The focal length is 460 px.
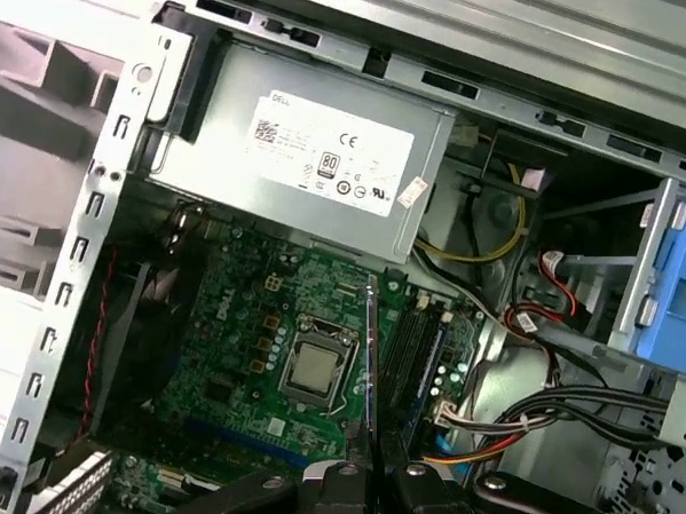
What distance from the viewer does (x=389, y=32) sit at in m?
0.204

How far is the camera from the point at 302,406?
0.358m

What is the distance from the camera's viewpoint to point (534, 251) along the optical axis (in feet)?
1.189

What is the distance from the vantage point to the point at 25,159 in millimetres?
373

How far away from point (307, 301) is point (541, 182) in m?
0.202

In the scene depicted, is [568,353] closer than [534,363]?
Yes

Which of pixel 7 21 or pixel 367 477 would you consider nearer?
pixel 367 477

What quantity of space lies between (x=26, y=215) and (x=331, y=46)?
0.310 metres

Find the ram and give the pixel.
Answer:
(372, 358)

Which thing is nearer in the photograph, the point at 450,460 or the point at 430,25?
the point at 430,25

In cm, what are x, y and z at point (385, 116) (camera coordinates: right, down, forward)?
(2.1, -6.8, 22.1)

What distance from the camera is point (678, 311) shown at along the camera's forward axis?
209 millimetres

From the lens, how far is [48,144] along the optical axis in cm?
34.2

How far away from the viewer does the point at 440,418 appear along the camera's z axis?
0.338 metres

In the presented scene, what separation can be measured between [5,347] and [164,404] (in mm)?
148

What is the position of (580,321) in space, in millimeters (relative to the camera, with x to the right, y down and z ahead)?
(150, 41, 284)

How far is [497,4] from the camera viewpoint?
0.203 meters

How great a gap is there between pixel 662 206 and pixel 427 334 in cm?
18.6
